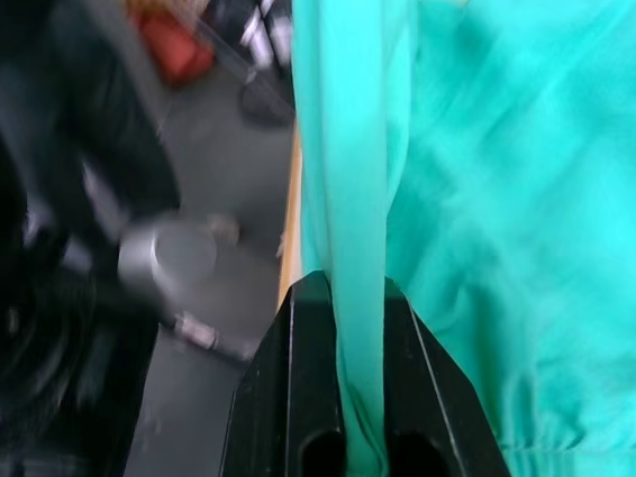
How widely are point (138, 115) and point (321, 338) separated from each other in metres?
0.926

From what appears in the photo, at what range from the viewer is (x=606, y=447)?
0.100m

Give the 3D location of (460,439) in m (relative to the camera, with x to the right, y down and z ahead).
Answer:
(0.018, 0.026, 0.057)

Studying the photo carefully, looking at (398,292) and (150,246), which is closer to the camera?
(398,292)

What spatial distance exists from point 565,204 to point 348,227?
99 mm

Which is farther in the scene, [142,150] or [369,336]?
[142,150]

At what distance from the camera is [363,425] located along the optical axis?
0.202 ft

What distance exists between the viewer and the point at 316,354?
64mm

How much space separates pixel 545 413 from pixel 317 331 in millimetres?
68

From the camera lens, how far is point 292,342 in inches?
2.60

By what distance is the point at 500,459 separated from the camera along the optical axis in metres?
0.057

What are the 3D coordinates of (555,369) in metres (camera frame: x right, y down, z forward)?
(0.057, 0.032, 0.106)

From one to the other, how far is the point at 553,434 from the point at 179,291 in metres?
0.379

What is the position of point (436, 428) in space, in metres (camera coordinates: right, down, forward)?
(0.015, 0.024, 0.057)

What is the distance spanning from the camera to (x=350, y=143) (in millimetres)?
64

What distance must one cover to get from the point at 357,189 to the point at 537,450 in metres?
0.078

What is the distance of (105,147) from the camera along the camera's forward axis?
83.0 centimetres

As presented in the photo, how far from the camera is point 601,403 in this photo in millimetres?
103

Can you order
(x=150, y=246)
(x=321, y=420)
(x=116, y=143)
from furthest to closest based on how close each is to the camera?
(x=116, y=143)
(x=150, y=246)
(x=321, y=420)

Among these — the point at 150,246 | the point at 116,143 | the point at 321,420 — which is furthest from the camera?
the point at 116,143

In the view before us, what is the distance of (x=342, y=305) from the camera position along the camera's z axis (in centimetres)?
6.6
